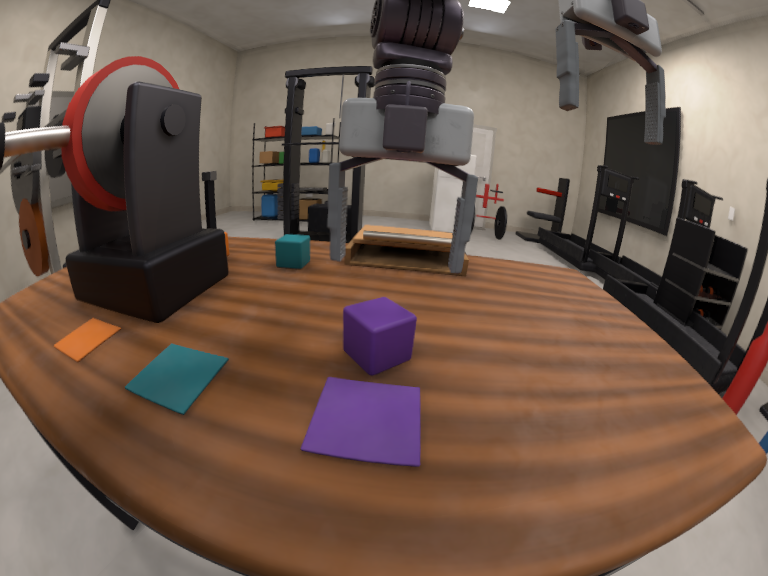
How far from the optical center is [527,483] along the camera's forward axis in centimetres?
14.8

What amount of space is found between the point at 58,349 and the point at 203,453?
27.6 centimetres

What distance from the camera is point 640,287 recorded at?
222.5 centimetres

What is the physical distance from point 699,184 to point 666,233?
908 mm

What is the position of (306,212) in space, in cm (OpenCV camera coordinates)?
(-137.8, -134.3, 497.1)

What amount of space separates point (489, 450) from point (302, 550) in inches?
5.50

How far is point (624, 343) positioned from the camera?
31.1 centimetres

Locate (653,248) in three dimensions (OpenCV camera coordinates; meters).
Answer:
(4.065, -0.596, 3.067)

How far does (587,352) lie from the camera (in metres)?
0.294

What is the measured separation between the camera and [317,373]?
0.248 m

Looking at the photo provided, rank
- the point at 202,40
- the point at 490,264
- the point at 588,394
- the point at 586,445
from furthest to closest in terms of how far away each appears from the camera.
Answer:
the point at 202,40 → the point at 490,264 → the point at 588,394 → the point at 586,445

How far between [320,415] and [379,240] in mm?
370

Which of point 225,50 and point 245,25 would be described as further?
point 225,50

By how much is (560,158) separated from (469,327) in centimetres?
665.0

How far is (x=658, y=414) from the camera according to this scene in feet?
0.601

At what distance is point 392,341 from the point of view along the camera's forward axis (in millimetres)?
248

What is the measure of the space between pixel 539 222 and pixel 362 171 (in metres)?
4.330

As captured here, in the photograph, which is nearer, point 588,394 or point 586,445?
point 586,445

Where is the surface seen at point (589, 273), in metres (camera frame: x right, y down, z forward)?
(2.953, -0.208, 3.493)

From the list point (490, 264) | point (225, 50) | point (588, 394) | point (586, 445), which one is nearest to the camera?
point (586, 445)

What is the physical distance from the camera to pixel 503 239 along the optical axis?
4918mm

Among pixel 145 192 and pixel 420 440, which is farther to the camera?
pixel 145 192

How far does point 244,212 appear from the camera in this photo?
236.21 inches
